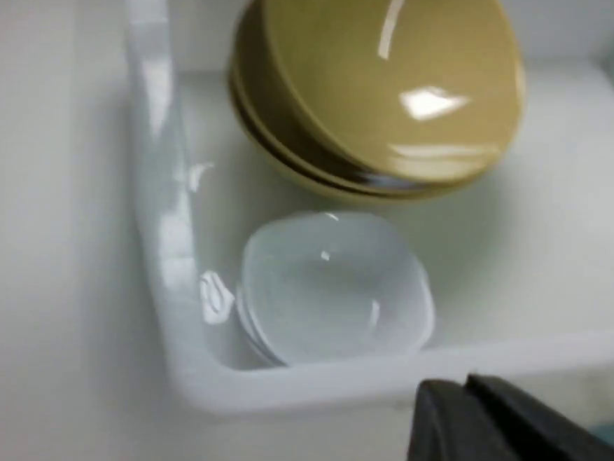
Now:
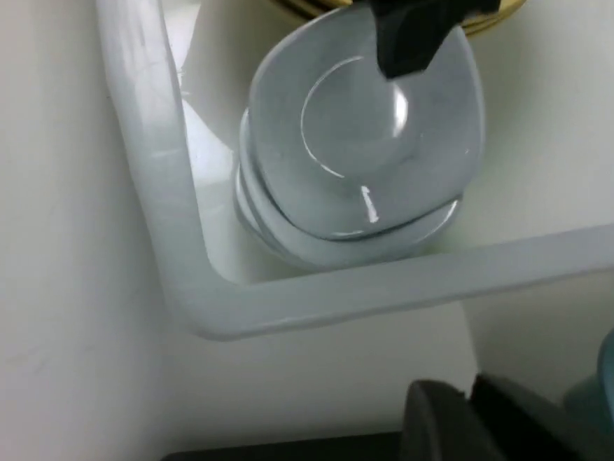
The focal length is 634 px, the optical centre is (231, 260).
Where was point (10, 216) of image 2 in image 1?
[32, 326]
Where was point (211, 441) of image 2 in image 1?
out of view
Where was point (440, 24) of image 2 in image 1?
moved
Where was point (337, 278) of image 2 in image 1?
[322, 372]
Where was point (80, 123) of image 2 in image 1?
[102, 250]
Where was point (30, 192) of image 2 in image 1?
[52, 306]
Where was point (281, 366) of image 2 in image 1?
out of view
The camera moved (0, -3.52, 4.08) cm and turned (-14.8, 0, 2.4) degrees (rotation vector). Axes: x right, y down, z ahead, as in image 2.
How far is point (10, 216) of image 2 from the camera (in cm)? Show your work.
Match in image 1: (32, 326)
Lens distortion: small
Corrected for the turn = (32, 326) rotated by (14.8, 0, -2.4) degrees = (31, 170)
Disparity in y = 170 - 216 = -46 px
Pixels from centre = 170 - 260 = -90 px
Depth = (focal length · move down - pixels from centre · move ahead) / disparity = (634 · (-3.52) - (-90) · 4.08) / (-46) = (-2231.68 - (-367.2)) / (-46) = -1864.48 / (-46) = 40.5 cm
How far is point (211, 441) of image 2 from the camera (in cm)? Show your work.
Match in image 1: out of view, so can't triangulate
Depth by eye ≈ 37.0 cm
